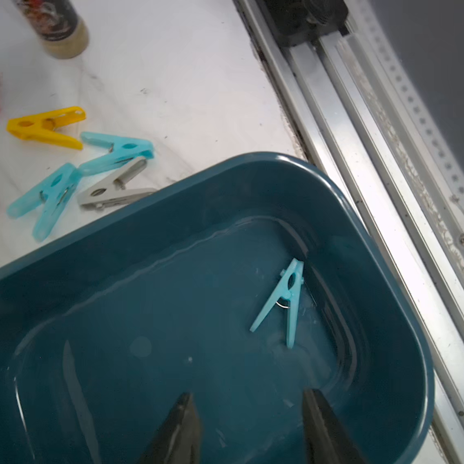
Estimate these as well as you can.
Suppose the grey plastic clothespin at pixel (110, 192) were carried across to the other side of the gripper. Would the gripper then be to the right of it, as the camera sees it?
Answer: no
If the camera turned away from the grey plastic clothespin by mistake, from which edge of the view would the grey plastic clothespin leave, left or right?
Answer: left
